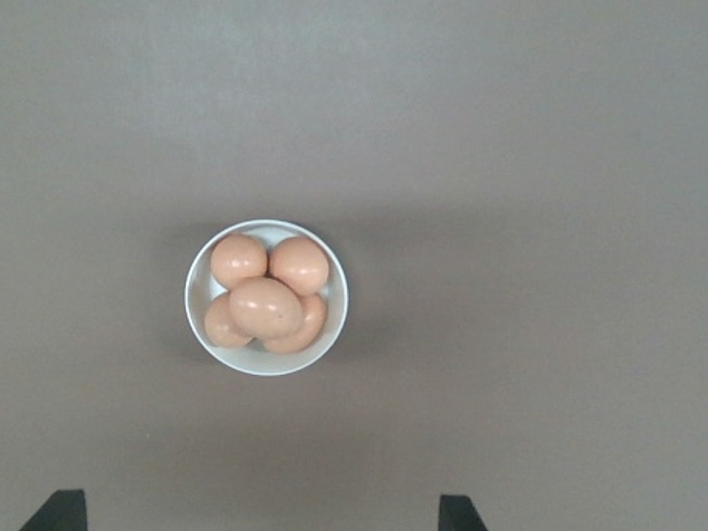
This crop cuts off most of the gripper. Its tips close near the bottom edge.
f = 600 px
How far forward until the jaws are level with the orange-brown egg at column 315, row 308?
=> 28.3 cm
For alignment with the bowl at column 250, row 359, what lateral step should the arm take?
=> 3.0 cm to the left
Shift needed to aim at the orange-brown egg at column 315, row 308, excluding any forward motion?
=> 1.9 cm to the right, then 1.5 cm up
how far ahead along the gripper direction is the bowl at column 250, row 359
=> 29.1 cm
